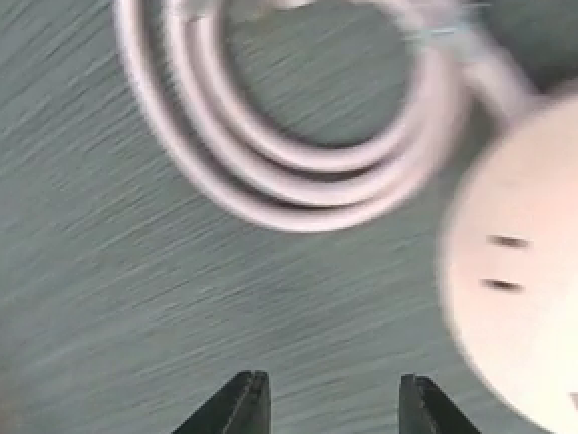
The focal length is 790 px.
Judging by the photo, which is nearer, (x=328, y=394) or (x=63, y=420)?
(x=328, y=394)

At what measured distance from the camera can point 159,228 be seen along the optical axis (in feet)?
0.934

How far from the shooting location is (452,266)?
0.209m

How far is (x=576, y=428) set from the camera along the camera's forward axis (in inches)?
8.19

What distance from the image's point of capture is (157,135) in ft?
0.892

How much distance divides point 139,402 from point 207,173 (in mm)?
111

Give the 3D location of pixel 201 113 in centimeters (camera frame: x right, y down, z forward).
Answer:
(-2.7, -3.2, 25.6)

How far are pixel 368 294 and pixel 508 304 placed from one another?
6.1cm

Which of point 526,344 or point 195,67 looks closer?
point 526,344

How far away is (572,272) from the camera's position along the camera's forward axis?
0.195 meters

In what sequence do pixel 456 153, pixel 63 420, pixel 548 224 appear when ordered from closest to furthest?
pixel 548 224 → pixel 456 153 → pixel 63 420

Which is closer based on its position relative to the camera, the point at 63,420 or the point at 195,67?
the point at 195,67

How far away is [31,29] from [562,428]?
0.707ft

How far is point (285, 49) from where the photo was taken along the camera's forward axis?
242 millimetres

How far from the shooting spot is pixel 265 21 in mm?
242

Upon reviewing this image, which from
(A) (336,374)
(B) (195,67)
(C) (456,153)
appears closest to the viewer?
(C) (456,153)

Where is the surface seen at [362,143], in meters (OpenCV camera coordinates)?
(0.023, -0.022, 0.241)

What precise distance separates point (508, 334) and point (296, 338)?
3.49 inches

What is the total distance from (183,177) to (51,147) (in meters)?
0.055

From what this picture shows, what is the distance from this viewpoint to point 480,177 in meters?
0.198

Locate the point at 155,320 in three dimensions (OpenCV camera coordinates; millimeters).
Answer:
(-50, 40, 301)

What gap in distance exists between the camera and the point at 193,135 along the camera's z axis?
266mm

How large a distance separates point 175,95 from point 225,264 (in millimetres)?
59
